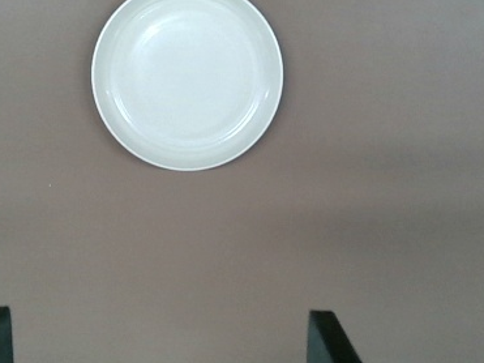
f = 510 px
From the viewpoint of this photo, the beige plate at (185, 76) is 21.4 inches away.
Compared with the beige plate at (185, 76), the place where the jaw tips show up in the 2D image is lower.
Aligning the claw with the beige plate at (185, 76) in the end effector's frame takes 0.1 inches right and 3.2 inches up.
